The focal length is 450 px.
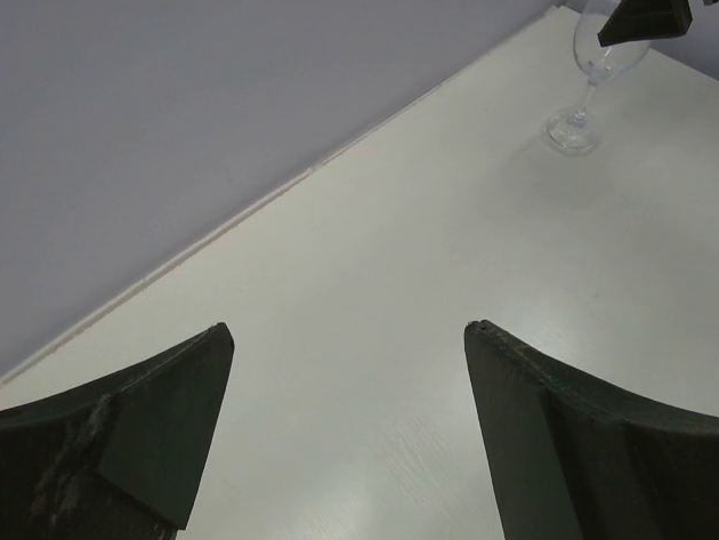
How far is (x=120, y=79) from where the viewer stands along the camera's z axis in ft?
1.343

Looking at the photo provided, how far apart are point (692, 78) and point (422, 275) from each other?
0.515m

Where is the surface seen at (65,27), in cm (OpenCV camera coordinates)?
(-23.5, -19.4, 35.7)

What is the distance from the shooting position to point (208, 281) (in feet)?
1.894

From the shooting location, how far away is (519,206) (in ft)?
1.896

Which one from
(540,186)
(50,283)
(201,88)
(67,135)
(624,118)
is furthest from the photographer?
(624,118)

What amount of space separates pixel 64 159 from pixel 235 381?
28.5cm

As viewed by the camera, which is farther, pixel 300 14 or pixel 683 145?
pixel 683 145

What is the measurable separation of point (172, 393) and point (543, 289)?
48.9cm

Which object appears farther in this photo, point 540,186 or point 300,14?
point 540,186

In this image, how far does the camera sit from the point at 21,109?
0.375 m

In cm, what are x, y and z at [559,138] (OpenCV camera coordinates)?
(28.0, -18.4, 62.3)

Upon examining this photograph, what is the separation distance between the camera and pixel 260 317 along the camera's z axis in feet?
1.784

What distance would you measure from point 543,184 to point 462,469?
37.5cm

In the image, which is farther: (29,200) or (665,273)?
(665,273)

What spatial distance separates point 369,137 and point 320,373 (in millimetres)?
358

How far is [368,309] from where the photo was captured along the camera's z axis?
1.747 feet

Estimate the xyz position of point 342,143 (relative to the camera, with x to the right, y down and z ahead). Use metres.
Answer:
(-0.024, -0.186, 0.661)

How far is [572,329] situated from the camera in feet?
1.617

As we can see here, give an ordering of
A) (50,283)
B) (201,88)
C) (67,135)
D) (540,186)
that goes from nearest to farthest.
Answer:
(67,135) → (201,88) → (50,283) → (540,186)

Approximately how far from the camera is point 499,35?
725 mm

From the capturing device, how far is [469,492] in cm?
42.9

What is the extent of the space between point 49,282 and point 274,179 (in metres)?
0.299
